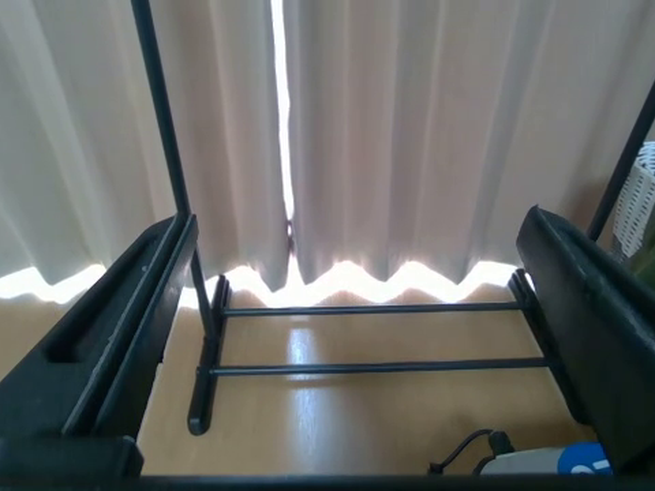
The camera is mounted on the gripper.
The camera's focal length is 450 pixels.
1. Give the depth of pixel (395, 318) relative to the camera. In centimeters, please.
I'd say 104.9 cm.
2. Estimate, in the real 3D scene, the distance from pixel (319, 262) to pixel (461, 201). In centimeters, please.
I get 35.6 cm.
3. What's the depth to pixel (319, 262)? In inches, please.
The camera is 42.7 in from pixel (319, 262).
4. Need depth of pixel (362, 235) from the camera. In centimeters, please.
It's 104.6 cm away.
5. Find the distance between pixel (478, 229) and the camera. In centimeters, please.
Close to 103.7 cm.
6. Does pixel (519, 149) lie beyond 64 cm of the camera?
Yep.
